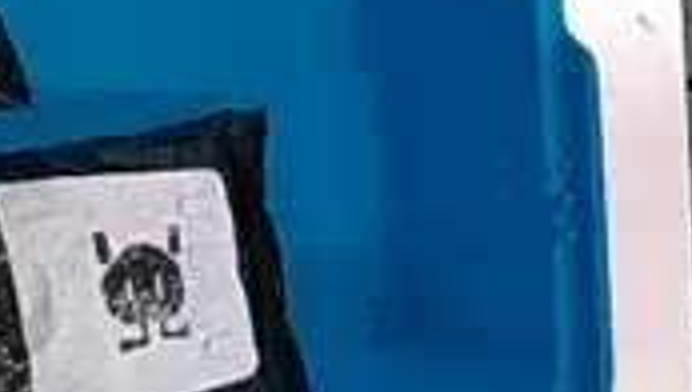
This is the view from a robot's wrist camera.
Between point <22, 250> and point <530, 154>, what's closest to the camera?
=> Point <22, 250>.
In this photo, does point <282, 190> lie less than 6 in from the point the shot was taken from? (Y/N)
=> N.
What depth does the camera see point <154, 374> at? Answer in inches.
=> About 8.0 in.
